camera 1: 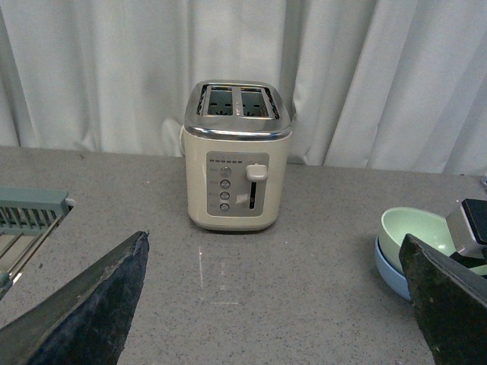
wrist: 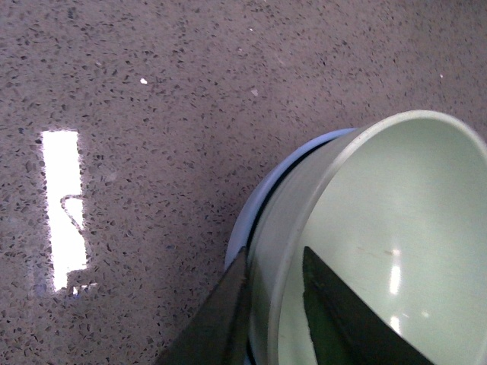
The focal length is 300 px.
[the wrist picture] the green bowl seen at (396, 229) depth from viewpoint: 16.8 centimetres
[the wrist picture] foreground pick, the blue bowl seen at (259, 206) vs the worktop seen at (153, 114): The blue bowl
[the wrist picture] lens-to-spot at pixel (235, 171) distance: 17.2 centimetres
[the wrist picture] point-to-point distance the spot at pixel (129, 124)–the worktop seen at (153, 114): 1.4 centimetres
